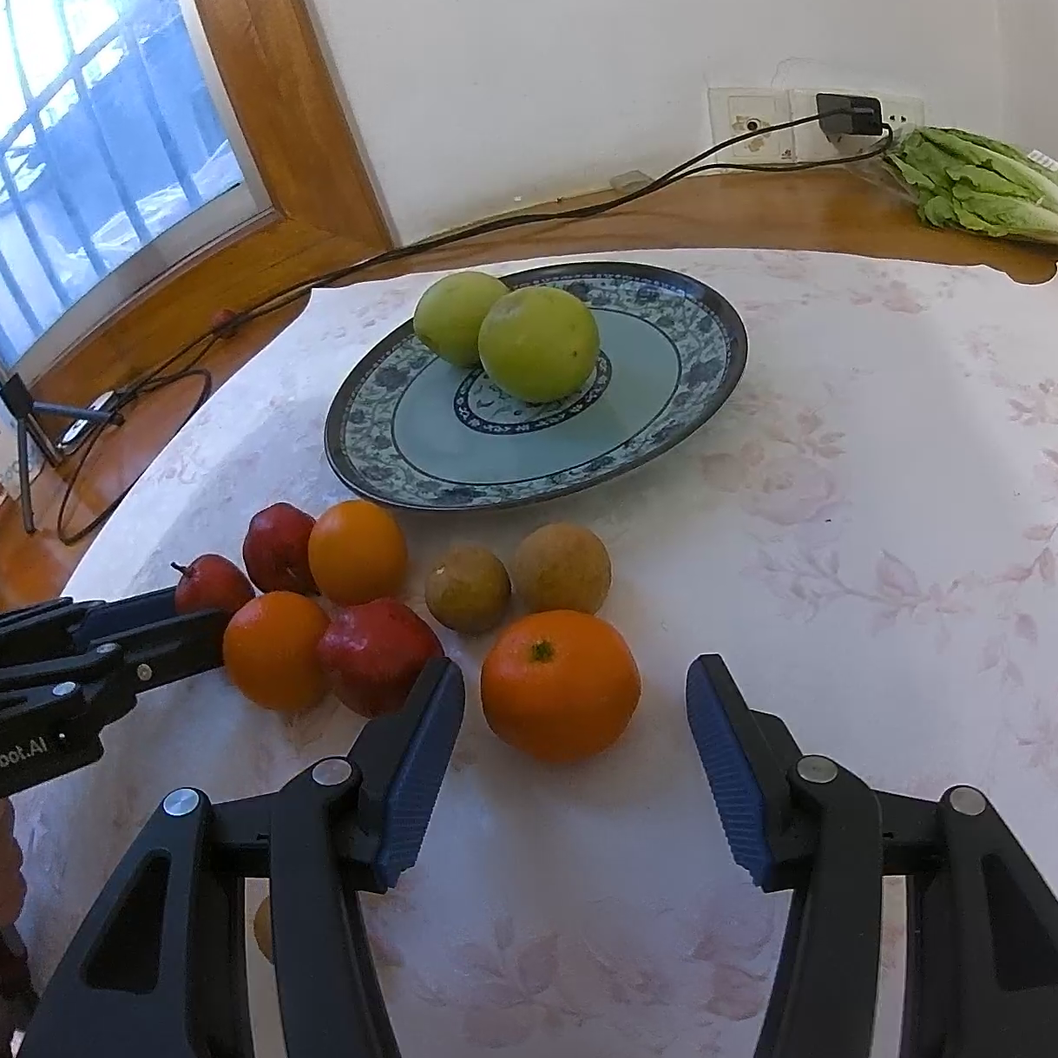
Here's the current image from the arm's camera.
> Grasp planning: width of the small orange at <559, 678> (centimetres)? Reply in plain English.
Looks like 3.4 cm.
> Which one is more distant from the lens: the red fruit at <376, 647> or the bagged lettuce? Reply in plain English.
I'd go with the bagged lettuce.
